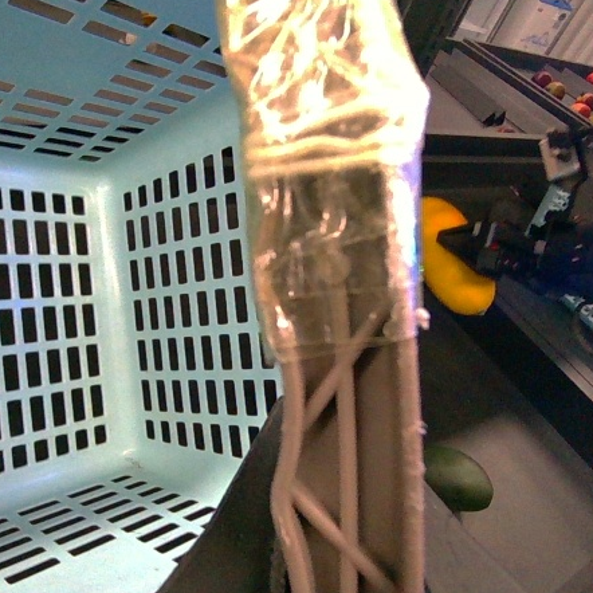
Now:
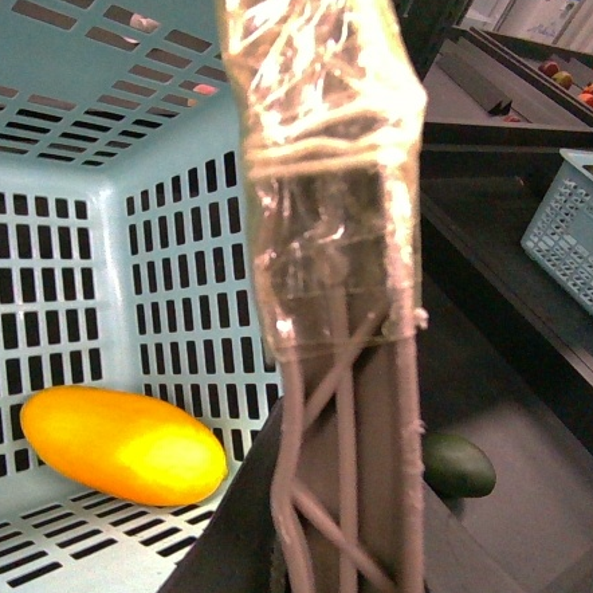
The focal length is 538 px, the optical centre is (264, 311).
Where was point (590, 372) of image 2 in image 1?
[587, 383]
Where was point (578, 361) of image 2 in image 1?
[575, 372]
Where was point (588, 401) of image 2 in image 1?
[585, 413]
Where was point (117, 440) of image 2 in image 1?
moved
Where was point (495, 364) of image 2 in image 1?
[492, 376]
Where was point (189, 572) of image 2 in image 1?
on the gripper
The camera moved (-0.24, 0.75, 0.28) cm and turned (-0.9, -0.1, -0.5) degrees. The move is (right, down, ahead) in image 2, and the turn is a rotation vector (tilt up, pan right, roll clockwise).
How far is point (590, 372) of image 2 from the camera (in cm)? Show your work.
Same point in image 1: (587, 383)
Lens distortion: small
With the camera's turn undone = (587, 383) rotated by (0.9, 0.1, 0.5) degrees = (587, 377)
Parallax in y = 377 - 372 = 5 px, too small to triangulate
Estimated depth: about 72.0 cm
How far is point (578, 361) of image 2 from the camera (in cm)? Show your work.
Same point in image 1: (575, 372)
Lens distortion: small
With the camera's turn undone = (575, 372) rotated by (0.9, 0.1, 0.5) degrees = (575, 366)
Parallax in y = 366 - 361 = 5 px, too small to triangulate
Estimated depth: about 73.1 cm
